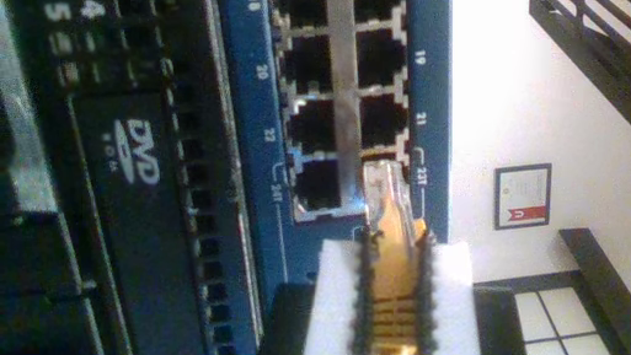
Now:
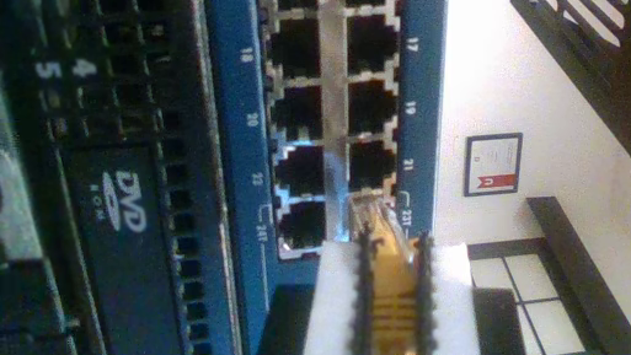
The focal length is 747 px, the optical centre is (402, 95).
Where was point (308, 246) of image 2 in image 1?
[322, 208]
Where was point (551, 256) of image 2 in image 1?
[587, 288]
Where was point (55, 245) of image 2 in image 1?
[69, 197]
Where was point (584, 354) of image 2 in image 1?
out of view
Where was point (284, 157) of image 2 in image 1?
[295, 112]
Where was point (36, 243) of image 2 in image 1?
[50, 195]
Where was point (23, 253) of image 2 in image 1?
[37, 205]
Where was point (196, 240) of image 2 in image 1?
[210, 192]
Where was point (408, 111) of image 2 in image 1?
[418, 61]
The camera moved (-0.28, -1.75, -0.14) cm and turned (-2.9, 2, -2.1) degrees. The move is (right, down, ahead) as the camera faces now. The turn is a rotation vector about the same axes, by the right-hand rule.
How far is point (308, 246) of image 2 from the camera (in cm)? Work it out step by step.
In image 1: (322, 208)
Lens distortion: small
Corrected for the turn = (322, 208) rotated by (2.9, -2, 2.1) degrees = (293, 167)
Shift in y = 167 − 246 = -79 px
Pixels from centre = 167 − 95 = 72 px
Depth = (focal length × move down − pixels from centre × move ahead) / shift = (747 × (-1.75) − 72 × (-0.14)) / (-79) = (-1307.25 − (-10.08)) / (-79) = -1297.17 / (-79) = 16.4 cm
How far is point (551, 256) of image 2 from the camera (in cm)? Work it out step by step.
In image 1: (587, 288)
Lens distortion: small
Corrected for the turn = (587, 288) rotated by (2.9, -2, 2.1) degrees = (551, 253)
Shift in y = 253 − 256 = -3 px, too small to triangulate
Depth by eye ≈ 440.1 cm
